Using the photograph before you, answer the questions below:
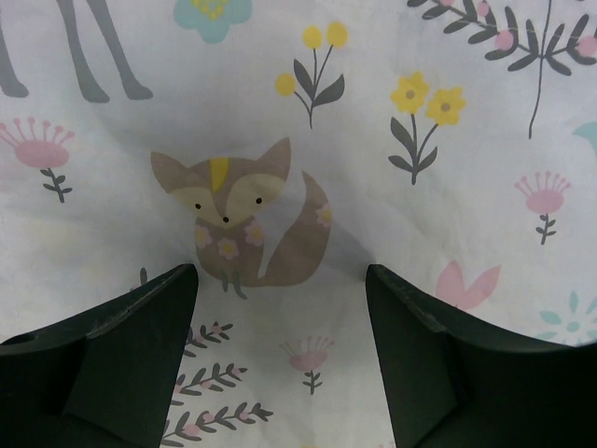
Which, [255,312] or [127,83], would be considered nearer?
[127,83]

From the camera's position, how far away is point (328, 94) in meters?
0.130

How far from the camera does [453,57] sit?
133 mm

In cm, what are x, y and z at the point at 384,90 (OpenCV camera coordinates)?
(3.3, -5.1, 13.3)

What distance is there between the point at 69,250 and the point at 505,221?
6.97 inches

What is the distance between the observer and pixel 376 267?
5.59 inches

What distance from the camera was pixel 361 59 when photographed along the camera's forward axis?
12.8 cm

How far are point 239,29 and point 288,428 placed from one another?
0.175m

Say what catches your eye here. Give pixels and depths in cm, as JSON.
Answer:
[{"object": "mat", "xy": [373, 112], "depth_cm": 13.5}]

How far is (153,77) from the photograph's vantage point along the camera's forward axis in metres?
0.119

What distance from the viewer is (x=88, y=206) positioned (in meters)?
0.129

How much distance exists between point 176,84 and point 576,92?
0.154 m

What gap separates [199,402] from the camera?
16.5 cm

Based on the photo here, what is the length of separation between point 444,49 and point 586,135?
75 mm

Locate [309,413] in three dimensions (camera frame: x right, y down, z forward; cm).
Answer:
(0.7, 9.0, 17.7)

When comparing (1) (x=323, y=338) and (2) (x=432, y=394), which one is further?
(1) (x=323, y=338)

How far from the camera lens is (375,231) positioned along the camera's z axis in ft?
0.493
